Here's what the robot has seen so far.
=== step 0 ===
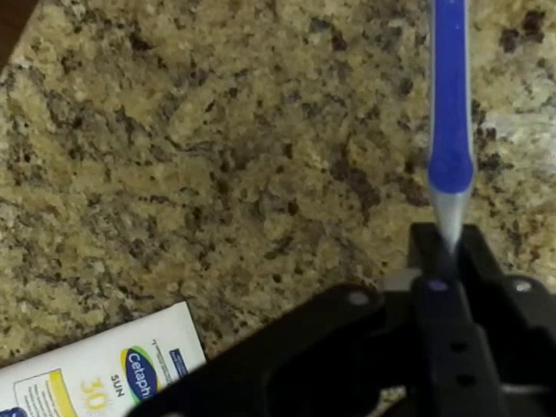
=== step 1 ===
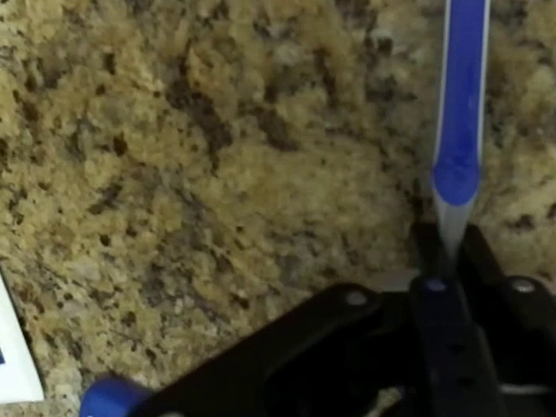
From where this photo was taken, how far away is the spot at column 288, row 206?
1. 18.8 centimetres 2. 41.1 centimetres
1
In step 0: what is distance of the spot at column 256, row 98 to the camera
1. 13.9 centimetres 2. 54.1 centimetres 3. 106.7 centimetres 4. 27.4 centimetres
4
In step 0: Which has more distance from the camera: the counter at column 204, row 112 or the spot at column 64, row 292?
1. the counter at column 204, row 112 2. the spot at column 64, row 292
2
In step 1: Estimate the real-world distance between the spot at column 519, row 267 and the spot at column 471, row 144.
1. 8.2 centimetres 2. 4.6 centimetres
2
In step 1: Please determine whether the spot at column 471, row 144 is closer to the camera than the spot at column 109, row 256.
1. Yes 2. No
1
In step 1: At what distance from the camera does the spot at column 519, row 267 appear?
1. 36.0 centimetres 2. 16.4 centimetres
2
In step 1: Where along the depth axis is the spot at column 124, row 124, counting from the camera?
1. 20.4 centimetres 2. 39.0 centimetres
1
